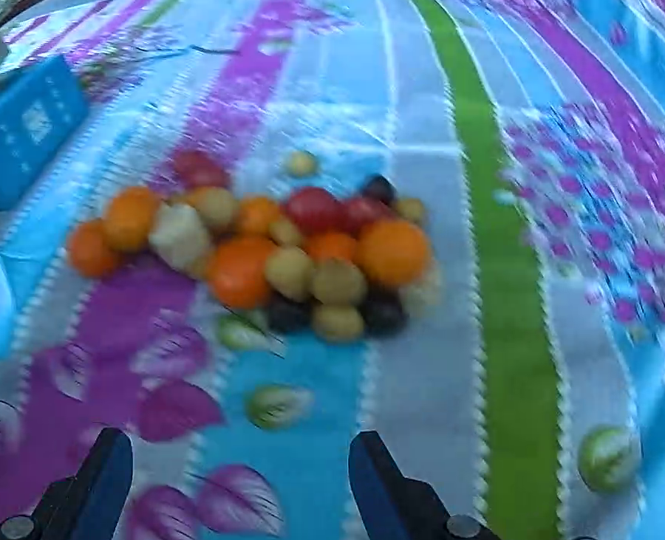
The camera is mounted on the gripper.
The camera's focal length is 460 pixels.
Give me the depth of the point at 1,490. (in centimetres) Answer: 16.8 cm
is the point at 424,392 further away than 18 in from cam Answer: nope
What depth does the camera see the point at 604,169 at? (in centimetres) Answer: 34.9 cm
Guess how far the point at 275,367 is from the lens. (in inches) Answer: 9.2 in
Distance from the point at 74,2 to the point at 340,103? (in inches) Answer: 36.1 in
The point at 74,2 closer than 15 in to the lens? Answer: nope
